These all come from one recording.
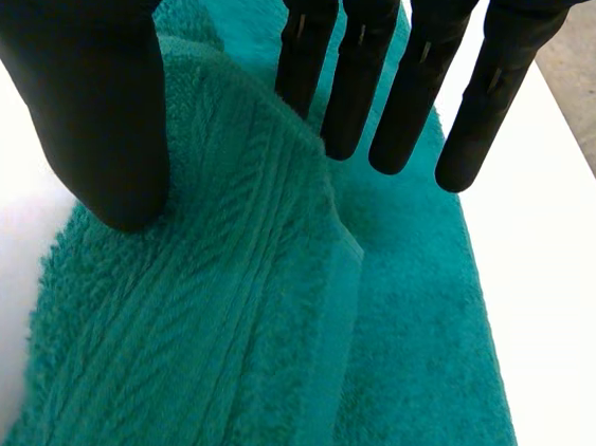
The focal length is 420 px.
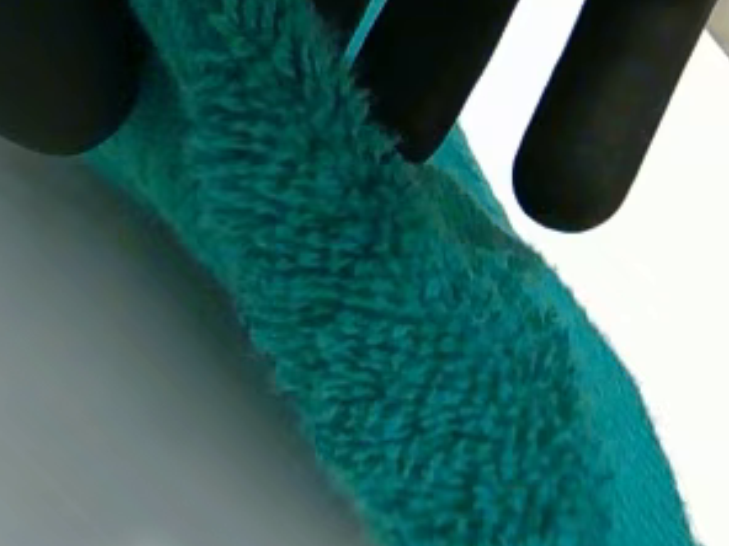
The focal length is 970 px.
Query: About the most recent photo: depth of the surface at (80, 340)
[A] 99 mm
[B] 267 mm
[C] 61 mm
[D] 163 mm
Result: [D]
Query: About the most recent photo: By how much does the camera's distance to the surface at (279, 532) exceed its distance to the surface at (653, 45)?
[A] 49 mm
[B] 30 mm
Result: [A]
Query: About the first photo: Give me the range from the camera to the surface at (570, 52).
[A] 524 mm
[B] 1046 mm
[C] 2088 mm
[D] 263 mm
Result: [A]
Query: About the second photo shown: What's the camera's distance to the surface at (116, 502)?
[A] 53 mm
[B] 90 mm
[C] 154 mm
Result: [C]
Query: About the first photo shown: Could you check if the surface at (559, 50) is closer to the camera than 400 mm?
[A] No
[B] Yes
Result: [A]
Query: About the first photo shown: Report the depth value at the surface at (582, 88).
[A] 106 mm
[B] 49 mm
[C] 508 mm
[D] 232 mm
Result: [C]
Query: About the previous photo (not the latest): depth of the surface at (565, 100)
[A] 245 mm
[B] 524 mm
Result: [B]
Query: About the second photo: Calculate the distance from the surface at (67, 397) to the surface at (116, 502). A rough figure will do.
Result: 19 mm
